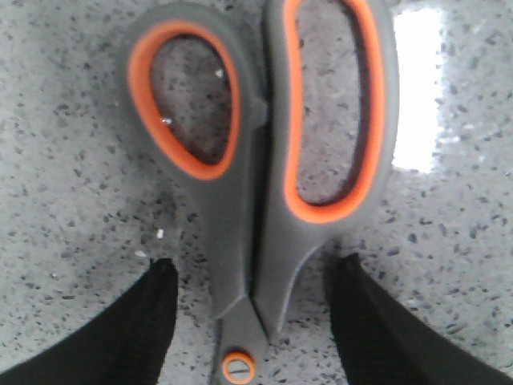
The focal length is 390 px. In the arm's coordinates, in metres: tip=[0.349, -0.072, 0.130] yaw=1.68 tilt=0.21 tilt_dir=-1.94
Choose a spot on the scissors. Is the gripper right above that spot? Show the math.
Scissors: at (260, 226)
Going straight down, the gripper lands at: (257, 284)
Error right in the picture ≈ 0.000 m
Error up in the picture ≈ 0.018 m
Picture right, in the arm's axes = (cos(yaw), sin(yaw)) = (cos(1.68), sin(1.68)) = (-0.109, 0.994)
Picture up, in the arm's axes = (-sin(yaw), cos(yaw)) = (-0.994, -0.109)
Move = error right × picture right + error up × picture up = 0.000 × (-0.109, 0.994) + 0.018 × (-0.994, -0.109) = (-0.018, -0.002) m
Goal = tip + move = (0.349, -0.072) + (-0.018, -0.002) = (0.331, -0.074) m
Distance to move = √((-0.018)² + (-0.002)²) = 0.018 m
Lined up (within 0.02 m)? 0.018 < 0.02, so yes
